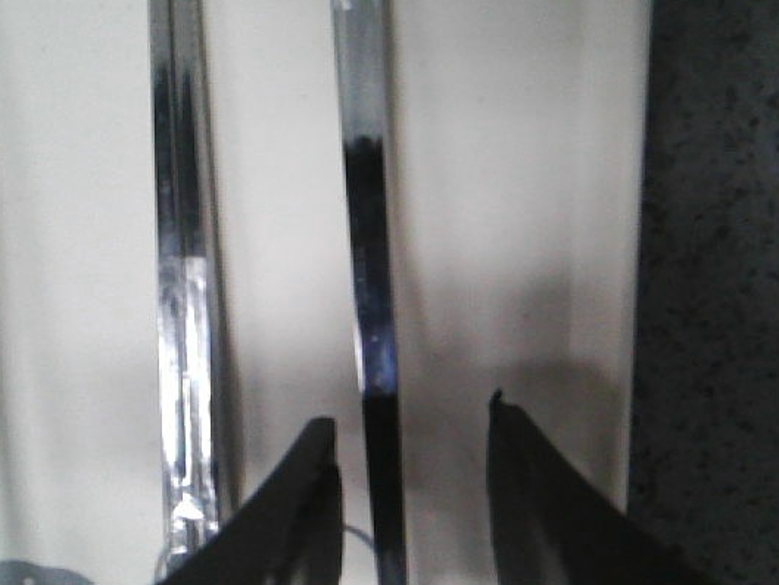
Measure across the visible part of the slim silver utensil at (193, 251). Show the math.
Real size ≈ 1.0 cm
Edges: (158, 252), (213, 251)
Size in pixels = √((213 - 158)² + (252 - 251)²) = 55 px
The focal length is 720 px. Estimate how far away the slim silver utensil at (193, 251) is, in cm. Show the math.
Depth = focal length × real size / size in pixels = 720 × 1.0 / 55 = 13.1 cm
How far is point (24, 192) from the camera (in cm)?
14.0
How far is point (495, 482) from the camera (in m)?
0.105
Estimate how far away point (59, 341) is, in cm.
14.2
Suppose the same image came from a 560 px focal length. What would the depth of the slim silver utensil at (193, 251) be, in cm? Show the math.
Depth = focal length × real size / size in pixels = 560 × 1.0 / 55 = 10.2 cm
